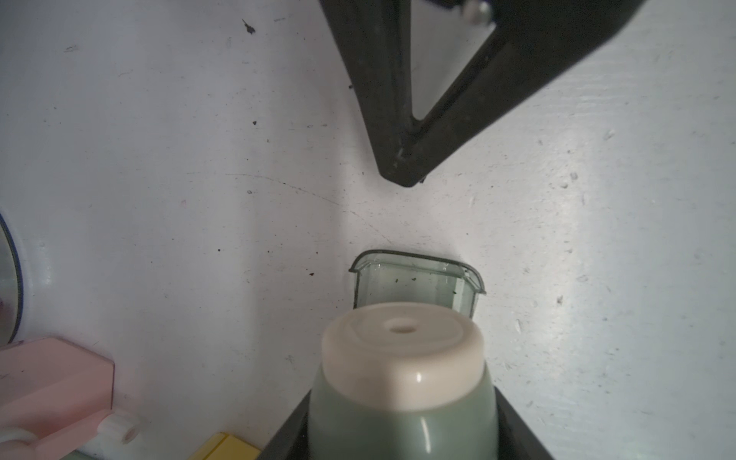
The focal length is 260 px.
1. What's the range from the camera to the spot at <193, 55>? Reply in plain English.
The estimated depth of the spot at <193, 55> from the camera is 144 mm.
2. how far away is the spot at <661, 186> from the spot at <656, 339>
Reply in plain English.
distance from the spot at <656, 339> to the spot at <661, 186> is roughly 66 mm
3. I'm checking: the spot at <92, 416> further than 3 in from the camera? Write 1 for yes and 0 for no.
1
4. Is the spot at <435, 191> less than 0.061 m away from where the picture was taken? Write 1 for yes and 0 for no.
0
